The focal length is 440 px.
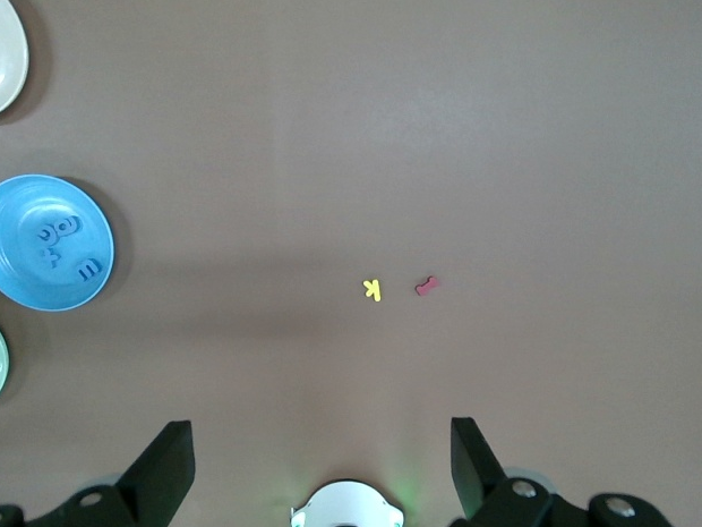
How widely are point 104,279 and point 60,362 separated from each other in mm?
174

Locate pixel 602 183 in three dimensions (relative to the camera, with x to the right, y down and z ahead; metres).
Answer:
(0.366, -0.117, 0.632)

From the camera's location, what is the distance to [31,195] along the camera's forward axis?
623mm

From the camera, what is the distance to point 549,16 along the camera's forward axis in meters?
0.589

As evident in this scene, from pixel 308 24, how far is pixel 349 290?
375mm

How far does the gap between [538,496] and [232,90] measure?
2.042 feet

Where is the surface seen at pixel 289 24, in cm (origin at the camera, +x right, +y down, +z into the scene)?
(-8.3, -32.3, 59.1)

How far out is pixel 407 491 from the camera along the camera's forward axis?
73.3cm

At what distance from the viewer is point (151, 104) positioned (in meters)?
0.611

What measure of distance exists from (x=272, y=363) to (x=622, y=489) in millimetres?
627

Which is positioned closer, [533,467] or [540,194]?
[540,194]

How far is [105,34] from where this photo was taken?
0.593m

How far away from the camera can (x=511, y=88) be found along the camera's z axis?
23.90 inches

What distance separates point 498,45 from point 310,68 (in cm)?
25.9

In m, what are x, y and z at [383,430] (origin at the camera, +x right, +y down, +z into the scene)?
(0.053, 0.271, 0.710)

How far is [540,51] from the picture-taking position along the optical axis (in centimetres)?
59.7

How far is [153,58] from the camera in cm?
59.9

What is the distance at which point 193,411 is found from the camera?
0.704 m

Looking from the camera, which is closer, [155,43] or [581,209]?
[155,43]

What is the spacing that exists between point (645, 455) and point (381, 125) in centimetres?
68.9

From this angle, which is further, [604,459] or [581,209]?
[604,459]
